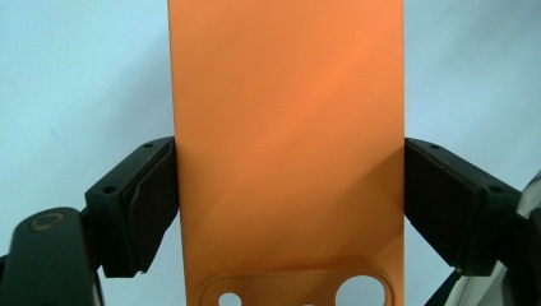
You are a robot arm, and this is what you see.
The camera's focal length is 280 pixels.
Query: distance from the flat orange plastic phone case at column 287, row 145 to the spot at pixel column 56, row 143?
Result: The distance separating the flat orange plastic phone case at column 287, row 145 and the spot at pixel column 56, row 143 is roughly 17.6 centimeters.
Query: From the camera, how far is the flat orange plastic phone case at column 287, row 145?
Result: Relative to the camera, the flat orange plastic phone case at column 287, row 145 sits at a depth of 8.3 centimeters.
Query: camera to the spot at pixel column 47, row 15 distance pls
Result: The estimated depth of the spot at pixel column 47, row 15 from the camera is 18.1 centimeters.
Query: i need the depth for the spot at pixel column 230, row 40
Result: The camera's distance to the spot at pixel column 230, row 40 comes out to 8.1 centimeters.
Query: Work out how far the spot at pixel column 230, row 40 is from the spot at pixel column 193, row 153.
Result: The distance separating the spot at pixel column 230, row 40 and the spot at pixel column 193, row 153 is roughly 3.5 centimeters.
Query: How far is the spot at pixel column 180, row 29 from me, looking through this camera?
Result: Looking through the camera, the spot at pixel column 180, row 29 is about 8.1 centimeters away.
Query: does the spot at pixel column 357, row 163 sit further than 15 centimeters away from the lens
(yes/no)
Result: No
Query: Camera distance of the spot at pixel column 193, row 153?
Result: The spot at pixel column 193, row 153 lies at roughly 8.3 centimeters from the camera.
